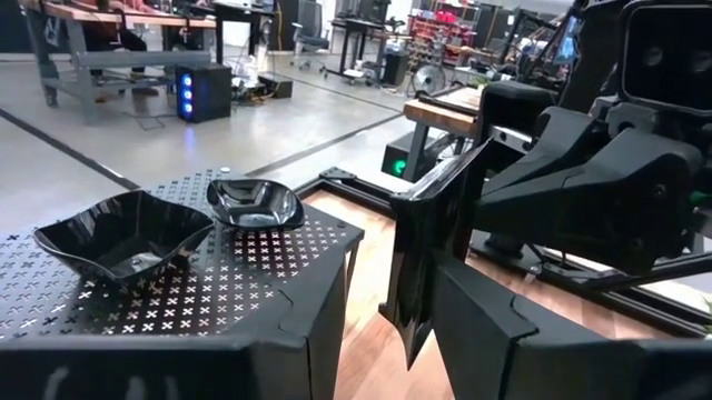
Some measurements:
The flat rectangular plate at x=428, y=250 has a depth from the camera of 11 centimetres.
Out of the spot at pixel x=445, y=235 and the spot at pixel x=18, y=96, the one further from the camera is the spot at pixel x=18, y=96.
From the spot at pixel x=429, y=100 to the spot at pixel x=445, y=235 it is 183 centimetres.
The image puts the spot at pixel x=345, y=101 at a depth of 465 centimetres.
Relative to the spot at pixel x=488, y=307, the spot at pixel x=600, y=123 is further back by 11 centimetres.
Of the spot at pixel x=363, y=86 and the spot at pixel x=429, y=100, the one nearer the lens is the spot at pixel x=429, y=100.
